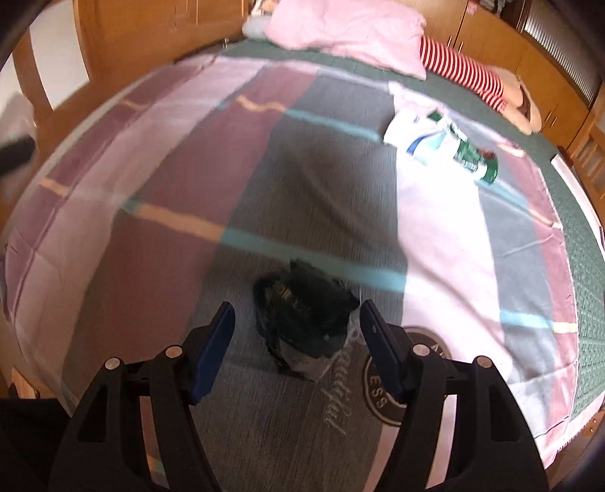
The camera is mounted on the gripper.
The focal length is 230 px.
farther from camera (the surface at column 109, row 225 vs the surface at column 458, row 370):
surface at column 109, row 225
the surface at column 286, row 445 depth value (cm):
11.4
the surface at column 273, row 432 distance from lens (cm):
11.9
